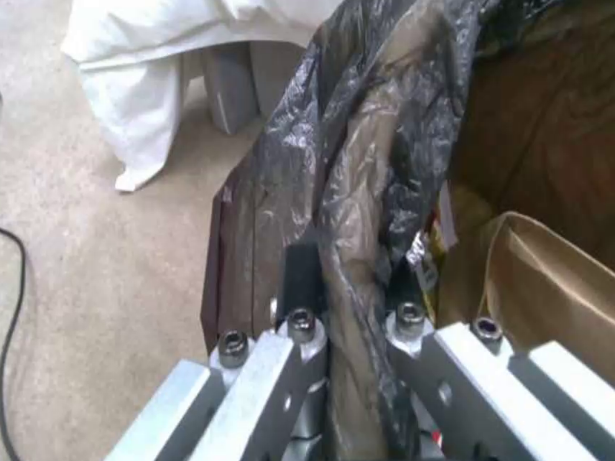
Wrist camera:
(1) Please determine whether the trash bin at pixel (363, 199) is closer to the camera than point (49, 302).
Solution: Yes.
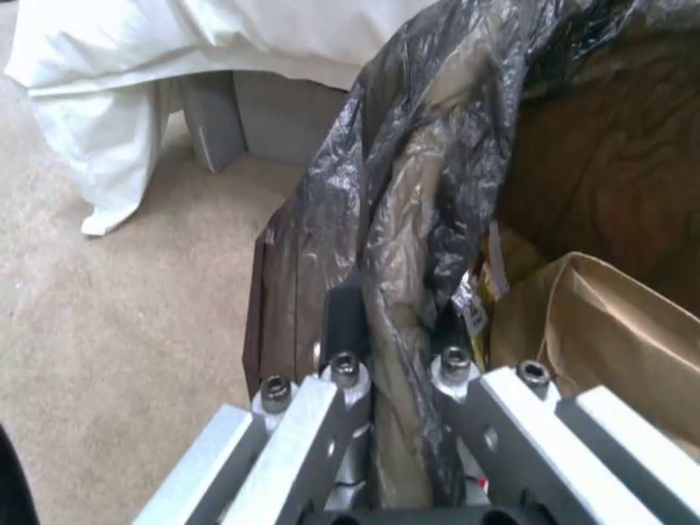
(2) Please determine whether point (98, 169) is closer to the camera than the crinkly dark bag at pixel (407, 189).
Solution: No.
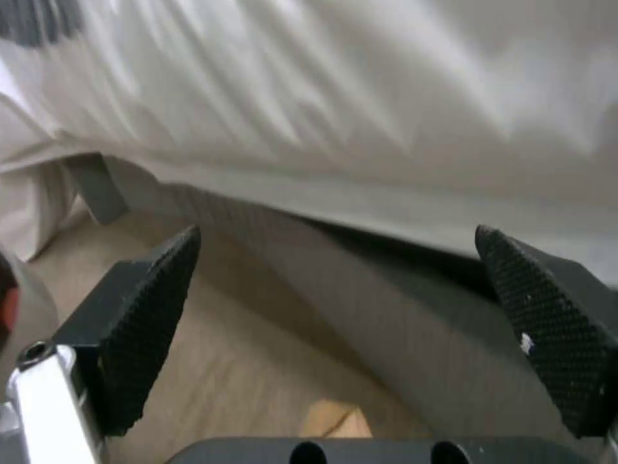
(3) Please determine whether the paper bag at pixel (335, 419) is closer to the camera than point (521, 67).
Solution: No.
